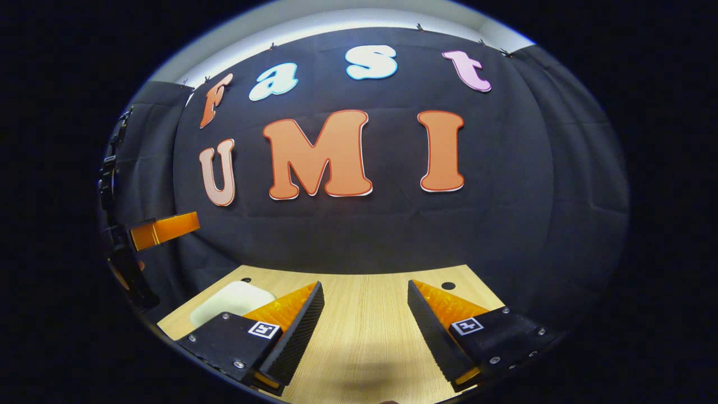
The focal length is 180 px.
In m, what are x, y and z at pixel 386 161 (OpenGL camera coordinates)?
(0.079, 0.156, -0.524)

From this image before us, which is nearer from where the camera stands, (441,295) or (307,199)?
(441,295)

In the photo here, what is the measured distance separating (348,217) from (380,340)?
0.443 meters

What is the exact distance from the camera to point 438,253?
2.040 ft

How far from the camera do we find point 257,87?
0.478 meters

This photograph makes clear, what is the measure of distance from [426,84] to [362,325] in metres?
0.863

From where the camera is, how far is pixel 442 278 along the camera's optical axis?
1.905ft

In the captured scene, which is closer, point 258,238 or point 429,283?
point 429,283

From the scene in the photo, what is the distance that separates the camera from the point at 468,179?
0.520 m

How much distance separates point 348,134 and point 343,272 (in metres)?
0.583

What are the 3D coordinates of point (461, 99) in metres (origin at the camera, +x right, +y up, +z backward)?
(0.346, 0.414, -0.432)

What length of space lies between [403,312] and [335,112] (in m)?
0.720

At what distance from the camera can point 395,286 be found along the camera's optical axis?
588 millimetres

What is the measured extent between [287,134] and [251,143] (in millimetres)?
164

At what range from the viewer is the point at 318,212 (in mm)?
600

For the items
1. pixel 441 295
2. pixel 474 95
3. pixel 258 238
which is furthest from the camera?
pixel 258 238

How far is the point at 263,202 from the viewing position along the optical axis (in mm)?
609

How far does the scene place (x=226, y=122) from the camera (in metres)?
0.523

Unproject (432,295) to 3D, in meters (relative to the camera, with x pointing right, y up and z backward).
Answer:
(0.055, -0.075, -0.113)

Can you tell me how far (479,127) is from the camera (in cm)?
45.7

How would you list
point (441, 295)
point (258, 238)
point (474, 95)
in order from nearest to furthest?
point (441, 295) → point (474, 95) → point (258, 238)

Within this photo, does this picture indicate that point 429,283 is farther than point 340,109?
Yes

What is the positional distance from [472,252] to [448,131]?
0.525m
